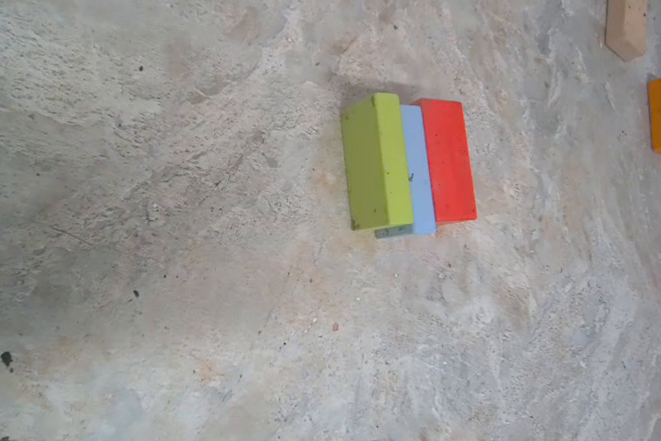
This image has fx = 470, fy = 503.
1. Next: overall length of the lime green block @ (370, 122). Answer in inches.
It measures roughly 2.4 in.
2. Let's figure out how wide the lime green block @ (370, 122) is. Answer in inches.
The lime green block @ (370, 122): about 1.2 in.
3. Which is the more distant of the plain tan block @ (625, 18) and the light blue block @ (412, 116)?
That's the plain tan block.
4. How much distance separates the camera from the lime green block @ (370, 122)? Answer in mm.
Approximately 230 mm.
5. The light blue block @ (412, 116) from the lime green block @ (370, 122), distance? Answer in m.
Straight line: 0.023 m.
